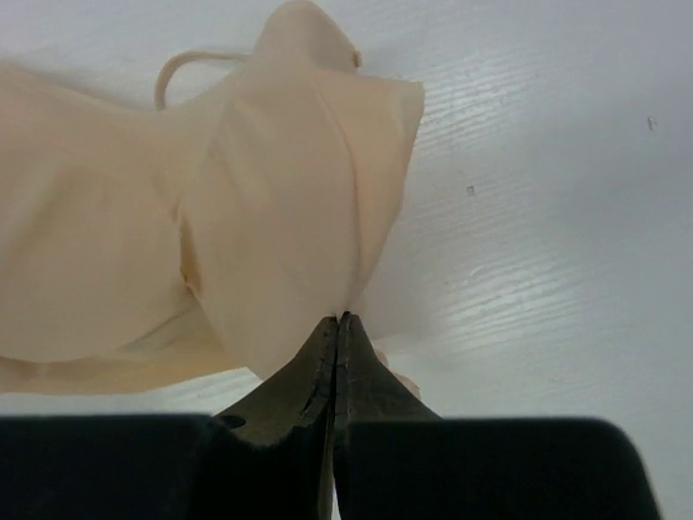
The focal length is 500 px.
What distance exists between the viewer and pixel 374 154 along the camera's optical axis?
8.10 inches

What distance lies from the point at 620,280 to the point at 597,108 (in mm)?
87

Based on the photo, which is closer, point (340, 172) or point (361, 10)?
point (340, 172)

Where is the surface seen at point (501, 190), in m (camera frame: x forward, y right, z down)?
(0.248, 0.078, -0.035)

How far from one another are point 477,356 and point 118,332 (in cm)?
18.0

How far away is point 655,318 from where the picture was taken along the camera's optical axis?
0.255 m

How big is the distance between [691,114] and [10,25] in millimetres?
334

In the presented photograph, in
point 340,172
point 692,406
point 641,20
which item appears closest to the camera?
point 340,172

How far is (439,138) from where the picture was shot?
0.804 feet

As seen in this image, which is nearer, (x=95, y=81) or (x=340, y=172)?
(x=340, y=172)

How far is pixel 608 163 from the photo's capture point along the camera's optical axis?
0.244m

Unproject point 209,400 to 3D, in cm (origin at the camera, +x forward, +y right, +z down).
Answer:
(26.7, -7.3, 7.5)

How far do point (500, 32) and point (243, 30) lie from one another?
12.3 cm

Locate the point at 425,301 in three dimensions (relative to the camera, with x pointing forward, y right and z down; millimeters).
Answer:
(257, 41, 22)

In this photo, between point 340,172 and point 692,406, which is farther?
point 692,406

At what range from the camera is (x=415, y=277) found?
256 millimetres

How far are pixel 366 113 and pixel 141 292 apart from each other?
134 mm

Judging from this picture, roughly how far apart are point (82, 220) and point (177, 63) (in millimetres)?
88

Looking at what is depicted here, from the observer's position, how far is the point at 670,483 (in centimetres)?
26.8

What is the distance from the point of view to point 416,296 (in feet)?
0.843

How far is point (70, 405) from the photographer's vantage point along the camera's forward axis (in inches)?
10.56

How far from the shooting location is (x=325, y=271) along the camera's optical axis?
0.695ft

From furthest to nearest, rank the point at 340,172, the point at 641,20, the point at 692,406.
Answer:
the point at 692,406, the point at 641,20, the point at 340,172
